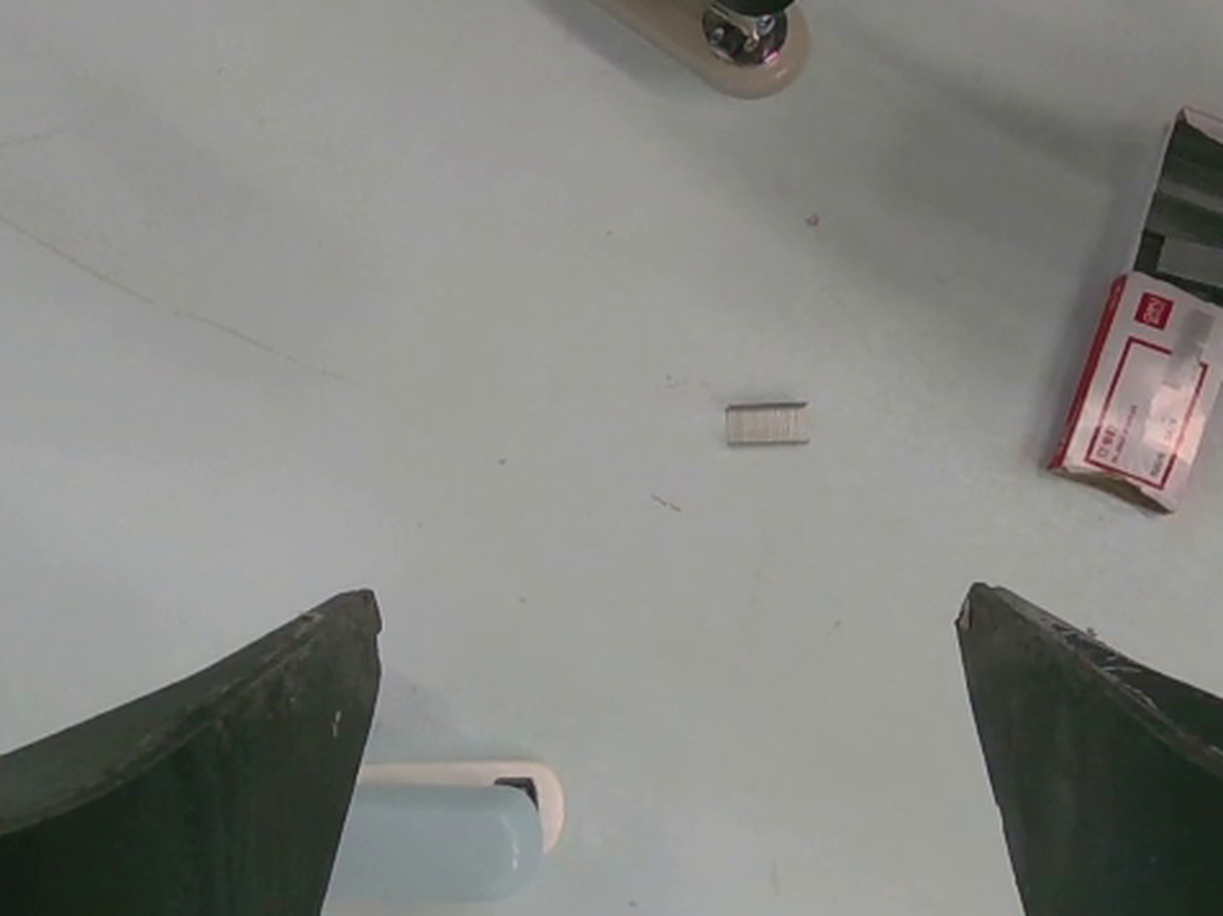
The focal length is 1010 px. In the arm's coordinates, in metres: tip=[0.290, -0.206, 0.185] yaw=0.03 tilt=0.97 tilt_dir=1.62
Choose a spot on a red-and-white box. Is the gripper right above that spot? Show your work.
Red-and-white box: at (1162, 350)
Going straight down, the gripper lands at: (687, 577)
Error right in the picture ≈ 0.151 m
Error up in the picture ≈ 0.070 m
Picture right, in the arm's axes = (cos(yaw), sin(yaw)) = (cos(0.03), sin(0.03)) = (1.000, 0.030)
Picture up, in the arm's axes = (-sin(yaw), cos(yaw)) = (-0.030, 1.000)
Move = error right · picture right + error up · picture up = 0.151 · (1.000, 0.030) + 0.070 · (-0.030, 1.000) = (0.149, 0.075) m
Target = tip + move = (0.290, -0.206) + (0.149, 0.075) = (0.439, -0.131) m
Length of the move = √(0.149² + 0.075²) = 0.167 m
Lined up (within 0.02 m)? 0.167 ≥ 0.02, so no
